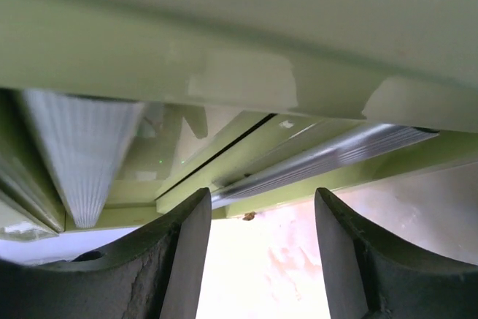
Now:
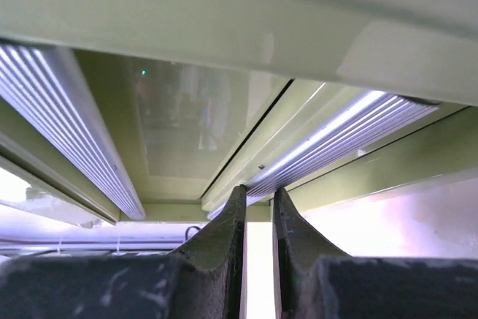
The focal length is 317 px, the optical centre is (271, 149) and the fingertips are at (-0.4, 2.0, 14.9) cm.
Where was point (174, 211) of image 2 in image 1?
[127, 215]
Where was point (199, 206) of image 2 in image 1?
[154, 209]
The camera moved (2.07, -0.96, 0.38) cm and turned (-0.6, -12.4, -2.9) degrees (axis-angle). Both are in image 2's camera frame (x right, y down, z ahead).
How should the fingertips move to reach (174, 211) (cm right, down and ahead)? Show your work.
Match in image 1: (127, 215)
Lens distortion: small
Without the rotation = (127, 215) rotated by (0.6, 12.4, 2.9) degrees = (201, 202)
Shift in x = 201 - 174 = 27 px
Pixels from centre = 201 - 271 = -70 px
Depth = (focal length · move right - pixels from centre · move ahead) / shift = (317 · 2.07 - (-70) · 0.38) / 27 = (656.19 - (-26.6)) / 27 = 682.79 / 27 = 25.3 cm
Right of the camera = (x - centre x) · depth / focal length = (174 - 271) · 25.3 / 317 = -7.7 cm
Down from the camera = (y - centre y) · depth / focal length = (211 - 149) · 25.3 / 317 = 4.9 cm
From the fingertips = (right, down, depth) - fingertips = (-7.7, 4.9, 25.3) - (-0.4, 2.0, 14.9) = (-7.3, 2.9, 10.4) cm
Would closing now pinch that exact spot? no
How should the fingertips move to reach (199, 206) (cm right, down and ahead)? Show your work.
Match in image 1: (154, 209)
Lens distortion: small
Without the rotation = (154, 209) rotated by (0.6, 12.4, 2.9) degrees = (225, 198)
Shift in x = 225 - 199 = 26 px
Pixels from centre = 225 - 271 = -46 px
Depth = (focal length · move right - pixels from centre · move ahead) / shift = (317 · 2.07 - (-46) · 0.38) / 26 = (656.19 - (-17.48)) / 26 = 673.67 / 26 = 25.9 cm
Right of the camera = (x - centre x) · depth / focal length = (199 - 271) · 25.9 / 317 = -5.9 cm
Down from the camera = (y - centre y) · depth / focal length = (206 - 149) · 25.9 / 317 = 4.7 cm
From the fingertips = (right, down, depth) - fingertips = (-5.9, 4.7, 25.9) - (-0.4, 2.0, 14.9) = (-5.5, 2.7, 11.0) cm
Would closing now pinch that exact spot? no
